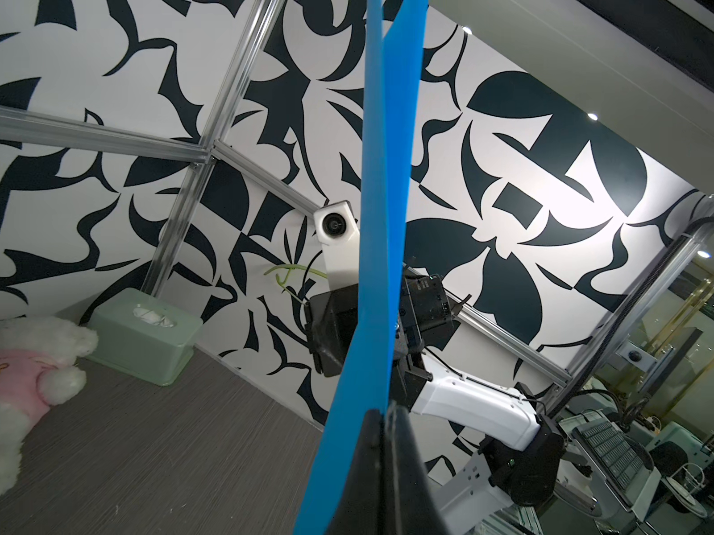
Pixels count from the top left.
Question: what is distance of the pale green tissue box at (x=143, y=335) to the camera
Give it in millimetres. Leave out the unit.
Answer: 659

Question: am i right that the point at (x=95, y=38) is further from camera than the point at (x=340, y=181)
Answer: no

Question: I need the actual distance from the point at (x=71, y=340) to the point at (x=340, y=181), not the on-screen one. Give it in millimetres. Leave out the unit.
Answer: 590

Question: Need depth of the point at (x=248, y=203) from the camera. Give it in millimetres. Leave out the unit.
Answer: 790

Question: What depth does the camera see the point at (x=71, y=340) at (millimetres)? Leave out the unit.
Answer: 577

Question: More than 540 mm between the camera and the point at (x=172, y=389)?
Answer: yes

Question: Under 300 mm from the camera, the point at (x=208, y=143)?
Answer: no

